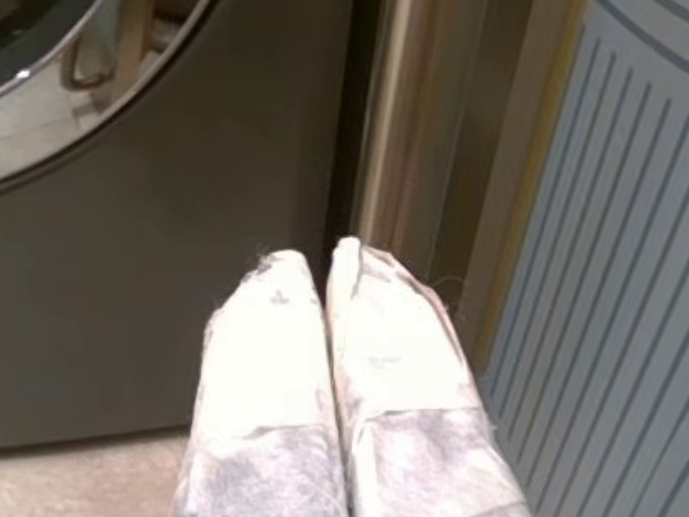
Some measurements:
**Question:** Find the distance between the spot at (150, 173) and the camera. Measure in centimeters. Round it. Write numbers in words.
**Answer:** Seventy-three centimetres.

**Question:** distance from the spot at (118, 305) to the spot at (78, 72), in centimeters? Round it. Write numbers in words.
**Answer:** Twenty-one centimetres.

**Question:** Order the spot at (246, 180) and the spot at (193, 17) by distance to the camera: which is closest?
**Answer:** The spot at (193, 17).

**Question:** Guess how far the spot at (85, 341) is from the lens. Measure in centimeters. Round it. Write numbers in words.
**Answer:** Eighty-two centimetres.

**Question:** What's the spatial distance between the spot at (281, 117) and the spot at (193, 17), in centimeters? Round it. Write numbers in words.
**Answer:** Ten centimetres.

